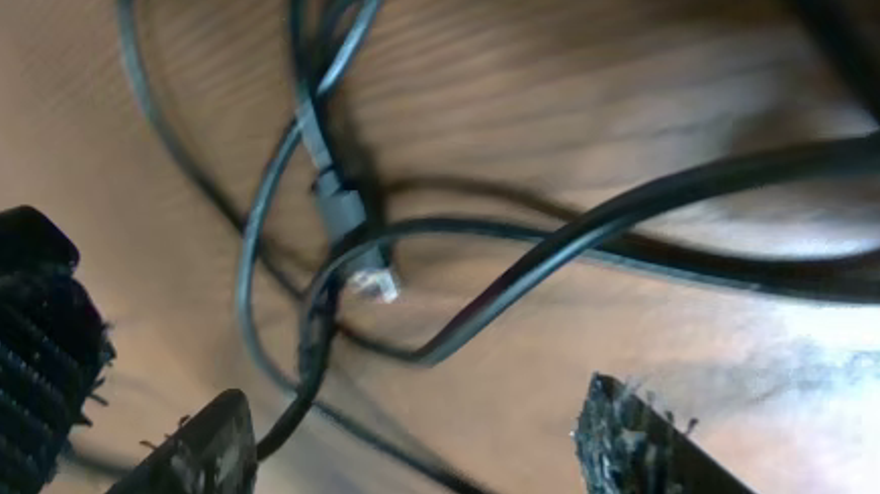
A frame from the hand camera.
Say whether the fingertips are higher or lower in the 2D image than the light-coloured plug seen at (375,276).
Lower.

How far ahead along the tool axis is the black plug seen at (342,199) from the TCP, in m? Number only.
0.083

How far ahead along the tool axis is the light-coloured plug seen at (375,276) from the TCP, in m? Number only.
0.088

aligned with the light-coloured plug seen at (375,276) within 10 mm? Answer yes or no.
No.

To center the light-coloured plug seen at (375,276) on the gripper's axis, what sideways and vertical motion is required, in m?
left 0.008 / down 0.021

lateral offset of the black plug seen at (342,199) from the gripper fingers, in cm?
left 1.6

